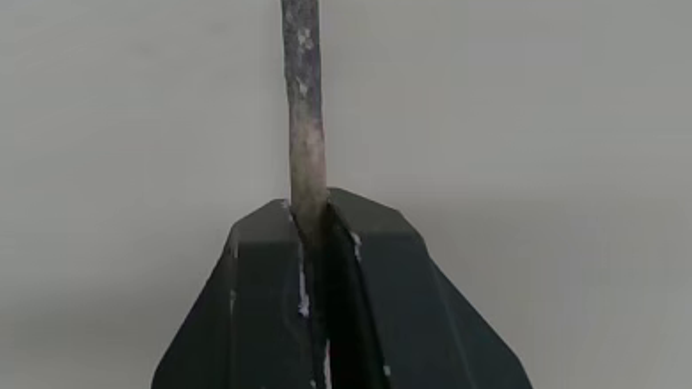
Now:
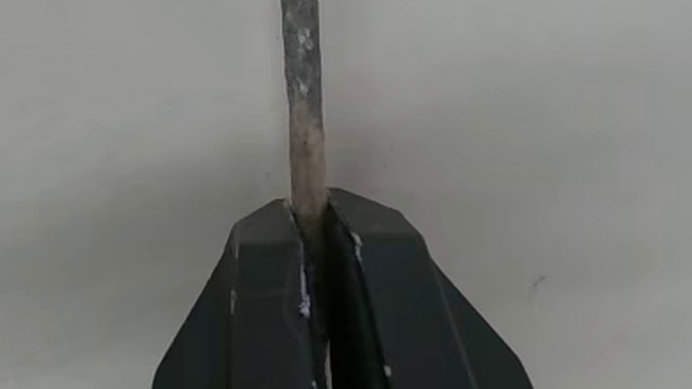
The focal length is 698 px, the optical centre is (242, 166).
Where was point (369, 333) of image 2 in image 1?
on the gripper
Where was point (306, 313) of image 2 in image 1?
on the gripper
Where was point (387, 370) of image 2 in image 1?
on the gripper
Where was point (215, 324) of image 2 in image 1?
on the gripper
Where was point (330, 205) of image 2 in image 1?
on the gripper
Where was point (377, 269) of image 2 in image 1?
on the gripper
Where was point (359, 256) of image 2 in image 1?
on the gripper
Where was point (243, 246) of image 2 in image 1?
on the gripper
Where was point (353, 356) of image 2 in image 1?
on the gripper
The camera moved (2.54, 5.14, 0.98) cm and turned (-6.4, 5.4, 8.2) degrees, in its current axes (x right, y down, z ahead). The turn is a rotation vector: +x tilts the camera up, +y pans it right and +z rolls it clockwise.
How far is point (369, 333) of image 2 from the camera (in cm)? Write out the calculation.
Match in image 1: it moves with the camera, so can't triangulate
Depth ≈ 6.7 cm
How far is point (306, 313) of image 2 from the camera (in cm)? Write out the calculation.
Match in image 1: it moves with the camera, so can't triangulate
Depth ≈ 6.7 cm
